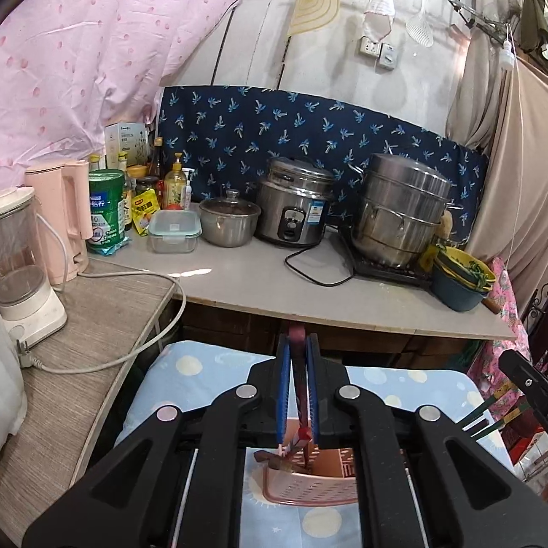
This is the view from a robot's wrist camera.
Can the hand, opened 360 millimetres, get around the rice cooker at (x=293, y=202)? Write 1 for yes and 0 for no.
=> 1
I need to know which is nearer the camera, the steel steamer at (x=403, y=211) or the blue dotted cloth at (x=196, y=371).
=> blue dotted cloth
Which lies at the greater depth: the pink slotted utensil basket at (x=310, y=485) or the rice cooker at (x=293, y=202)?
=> rice cooker
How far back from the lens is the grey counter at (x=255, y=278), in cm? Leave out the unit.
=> 62.7
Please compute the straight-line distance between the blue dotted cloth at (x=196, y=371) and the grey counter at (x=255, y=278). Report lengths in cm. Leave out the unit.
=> 28.7
